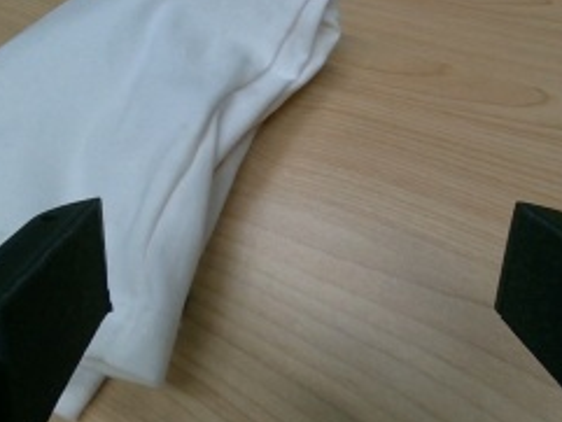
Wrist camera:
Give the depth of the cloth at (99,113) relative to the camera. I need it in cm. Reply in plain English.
The z-distance from the camera to the cloth at (99,113) is 20.2 cm.

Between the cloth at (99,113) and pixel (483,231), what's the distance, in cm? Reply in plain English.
The distance from the cloth at (99,113) to pixel (483,231) is 15.3 cm.

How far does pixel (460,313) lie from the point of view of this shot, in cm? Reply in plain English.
Pixel (460,313) lies at roughly 16.0 cm from the camera.

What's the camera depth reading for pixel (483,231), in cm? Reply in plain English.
The range from the camera to pixel (483,231) is 17.5 cm.

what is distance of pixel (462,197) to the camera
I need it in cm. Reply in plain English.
Pixel (462,197) is at a depth of 18.4 cm.

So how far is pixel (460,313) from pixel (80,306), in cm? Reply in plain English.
Pixel (460,313) and pixel (80,306) sit about 11.8 cm from each other.

